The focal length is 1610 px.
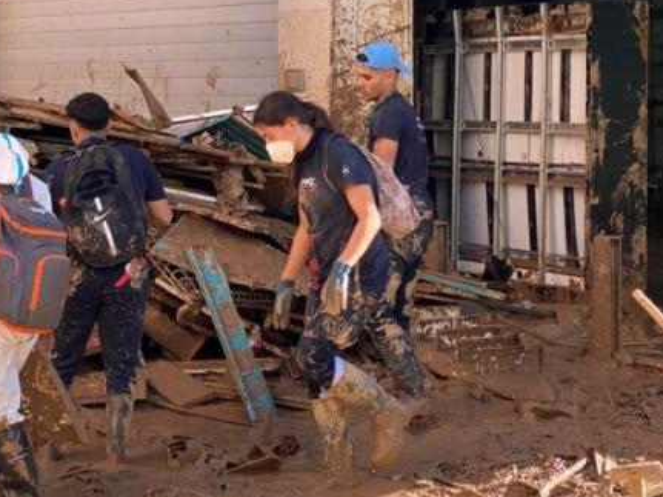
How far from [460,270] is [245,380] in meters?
4.44

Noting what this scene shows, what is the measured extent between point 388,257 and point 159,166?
127 inches

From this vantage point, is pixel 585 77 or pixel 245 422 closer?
pixel 245 422

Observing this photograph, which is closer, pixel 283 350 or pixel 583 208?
pixel 283 350

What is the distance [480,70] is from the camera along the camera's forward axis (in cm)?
1285

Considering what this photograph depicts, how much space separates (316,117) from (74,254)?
1.34 metres

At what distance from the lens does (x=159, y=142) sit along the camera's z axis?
10233mm

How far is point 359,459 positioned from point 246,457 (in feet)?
1.85

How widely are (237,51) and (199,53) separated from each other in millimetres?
518

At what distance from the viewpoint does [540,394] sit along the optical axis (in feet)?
30.7

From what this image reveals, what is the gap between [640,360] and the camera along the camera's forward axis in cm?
1009

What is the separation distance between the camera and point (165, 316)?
9.73 meters

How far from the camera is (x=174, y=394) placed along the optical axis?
9035 mm

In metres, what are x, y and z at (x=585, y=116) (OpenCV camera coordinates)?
(1.85, -0.97, 11.85)

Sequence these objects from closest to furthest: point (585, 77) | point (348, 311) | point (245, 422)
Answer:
point (348, 311) < point (245, 422) < point (585, 77)

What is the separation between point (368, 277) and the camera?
7518mm

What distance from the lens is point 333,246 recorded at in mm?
7404

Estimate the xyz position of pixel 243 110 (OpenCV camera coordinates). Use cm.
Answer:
(-62, -98, 1135)

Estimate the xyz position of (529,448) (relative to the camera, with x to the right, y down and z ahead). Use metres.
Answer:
(0.97, 0.98, 7.96)

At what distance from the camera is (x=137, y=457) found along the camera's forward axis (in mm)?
8006

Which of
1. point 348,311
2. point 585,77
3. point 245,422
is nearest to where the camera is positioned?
point 348,311

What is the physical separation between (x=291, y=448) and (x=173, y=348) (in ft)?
5.73
